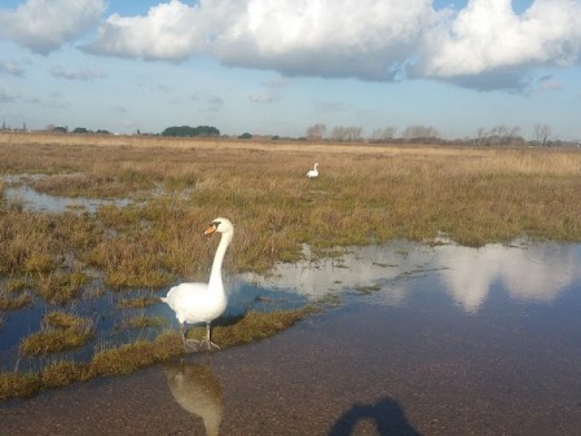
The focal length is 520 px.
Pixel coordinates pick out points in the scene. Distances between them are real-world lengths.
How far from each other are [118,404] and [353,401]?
8.75ft

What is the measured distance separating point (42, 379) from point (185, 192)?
17.5m

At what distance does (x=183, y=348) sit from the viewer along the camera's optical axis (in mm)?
7024

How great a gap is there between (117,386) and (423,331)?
4867 mm

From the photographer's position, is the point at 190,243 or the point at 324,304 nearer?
the point at 324,304

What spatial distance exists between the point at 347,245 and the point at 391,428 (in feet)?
29.8

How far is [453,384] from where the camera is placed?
6.73 meters

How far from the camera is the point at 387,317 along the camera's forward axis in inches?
357

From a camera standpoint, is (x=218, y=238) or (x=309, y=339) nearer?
(x=309, y=339)

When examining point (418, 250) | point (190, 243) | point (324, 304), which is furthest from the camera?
point (418, 250)

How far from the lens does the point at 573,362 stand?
7707 millimetres

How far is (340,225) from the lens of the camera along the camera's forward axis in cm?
1639

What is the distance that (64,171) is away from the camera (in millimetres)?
29408

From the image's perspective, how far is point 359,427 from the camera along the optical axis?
559 cm

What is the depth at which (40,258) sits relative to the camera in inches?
402

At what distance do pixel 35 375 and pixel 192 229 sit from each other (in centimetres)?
824

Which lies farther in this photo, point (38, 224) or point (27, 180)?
point (27, 180)

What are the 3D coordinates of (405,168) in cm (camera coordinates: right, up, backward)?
(739, 318, -3429)

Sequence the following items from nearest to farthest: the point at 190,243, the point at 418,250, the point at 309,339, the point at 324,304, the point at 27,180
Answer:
the point at 309,339 → the point at 324,304 → the point at 190,243 → the point at 418,250 → the point at 27,180

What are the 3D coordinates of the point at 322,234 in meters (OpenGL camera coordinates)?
(0.93, -0.49, -15.36)

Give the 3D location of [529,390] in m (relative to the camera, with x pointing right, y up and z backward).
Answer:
(2.98, -2.15, -6.76)

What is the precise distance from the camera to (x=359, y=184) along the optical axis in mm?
27081

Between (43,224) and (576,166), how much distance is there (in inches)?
1403
